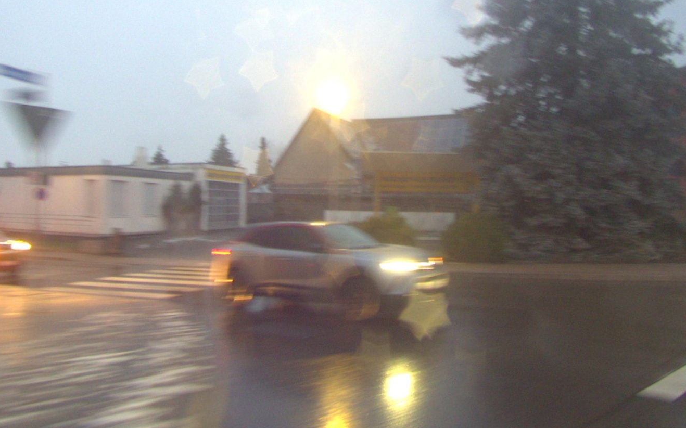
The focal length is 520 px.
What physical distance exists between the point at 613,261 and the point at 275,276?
10749 mm

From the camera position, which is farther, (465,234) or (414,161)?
(414,161)

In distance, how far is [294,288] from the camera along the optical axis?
8487 millimetres

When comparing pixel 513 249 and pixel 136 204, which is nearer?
pixel 513 249

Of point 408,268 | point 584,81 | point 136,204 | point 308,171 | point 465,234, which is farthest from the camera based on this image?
point 308,171

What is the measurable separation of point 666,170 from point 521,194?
405cm

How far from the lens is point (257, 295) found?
30.0 feet

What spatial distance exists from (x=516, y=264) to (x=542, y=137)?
4.35m

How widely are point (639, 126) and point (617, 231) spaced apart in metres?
3.78

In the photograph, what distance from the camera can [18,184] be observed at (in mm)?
25863

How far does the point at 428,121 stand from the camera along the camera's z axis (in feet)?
159

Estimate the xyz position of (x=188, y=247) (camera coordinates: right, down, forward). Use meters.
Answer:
(-6.87, 1.46, 22.30)

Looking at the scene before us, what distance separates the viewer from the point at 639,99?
17062 mm

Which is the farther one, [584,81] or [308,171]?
[308,171]

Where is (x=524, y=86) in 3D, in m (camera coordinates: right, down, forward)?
(6.41, -4.43, 19.58)

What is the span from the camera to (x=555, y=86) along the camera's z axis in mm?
17800

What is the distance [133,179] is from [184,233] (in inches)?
158

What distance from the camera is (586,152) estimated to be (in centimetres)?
1684

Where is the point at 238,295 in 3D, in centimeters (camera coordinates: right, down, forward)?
(-191, 143, 922)

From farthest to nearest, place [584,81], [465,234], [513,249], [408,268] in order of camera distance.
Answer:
1. [584,81]
2. [513,249]
3. [465,234]
4. [408,268]

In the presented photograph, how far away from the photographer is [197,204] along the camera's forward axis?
2941 cm

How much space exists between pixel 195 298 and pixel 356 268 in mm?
3987

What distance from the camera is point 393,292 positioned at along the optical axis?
759 cm
